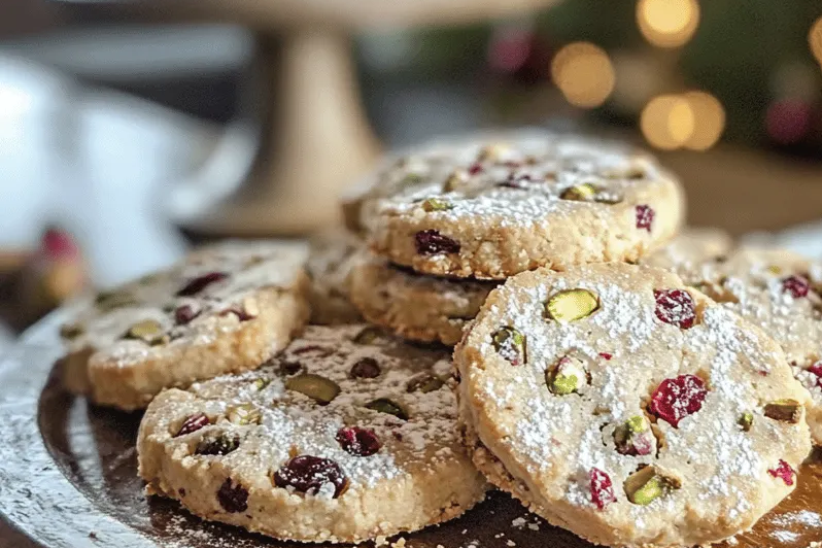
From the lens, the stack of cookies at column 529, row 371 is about 38.3 centimetres away.
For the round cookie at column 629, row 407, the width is 6.6 centimetres.
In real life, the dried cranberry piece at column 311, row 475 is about 1.3 centimetres long.
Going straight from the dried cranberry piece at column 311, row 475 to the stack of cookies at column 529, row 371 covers 4.4 centimetres.
